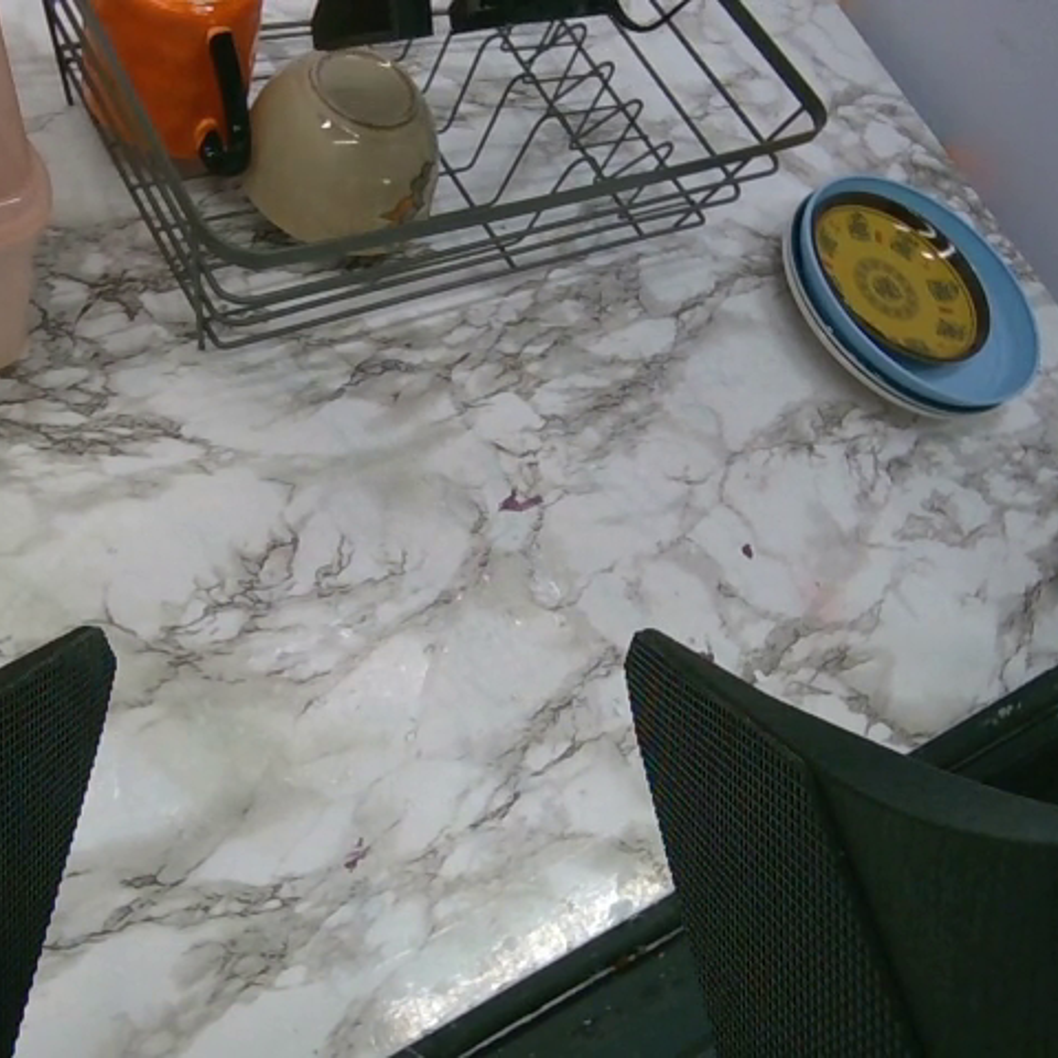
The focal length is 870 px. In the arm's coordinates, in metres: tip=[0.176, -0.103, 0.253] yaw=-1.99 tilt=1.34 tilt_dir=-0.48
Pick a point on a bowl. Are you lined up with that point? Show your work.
Bowl: pixel (342, 166)
Spot straight below the gripper: (226, 830)
Error right in the image ≈ 0.021 m
Error up in the image ≈ 0.307 m
Image right, in the arm's axes = (cos(yaw), sin(yaw)) = (cos(-1.99), sin(-1.99)) = (-0.407, -0.913)
Image up, in the arm's axes = (-sin(yaw), cos(yaw)) = (0.913, -0.407)
Move = error right · image right + error up · image up = 0.021 · (-0.407, -0.913) + 0.307 · (0.913, -0.407) = (0.272, -0.144) m
New position = tip + move = (0.176, -0.103) + (0.272, -0.144) = (0.448, -0.247) m
Length of the move = √(0.272² + (-0.144)²) = 0.308 m
Lined up (within 0.02 m)? 0.308 ≥ 0.02, so no
